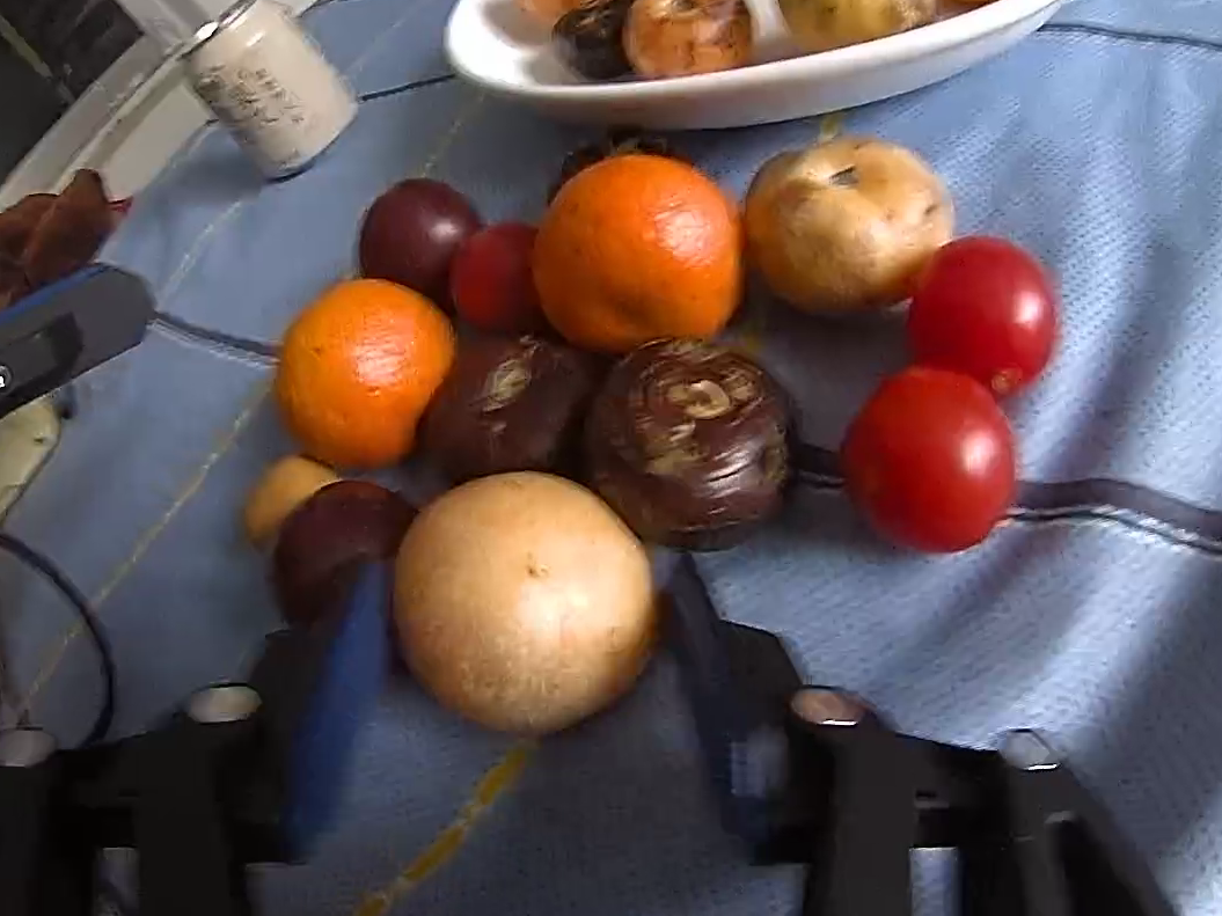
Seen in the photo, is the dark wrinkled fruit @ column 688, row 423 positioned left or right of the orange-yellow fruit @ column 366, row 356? right
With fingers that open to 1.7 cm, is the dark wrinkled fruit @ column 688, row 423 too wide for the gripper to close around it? Yep.
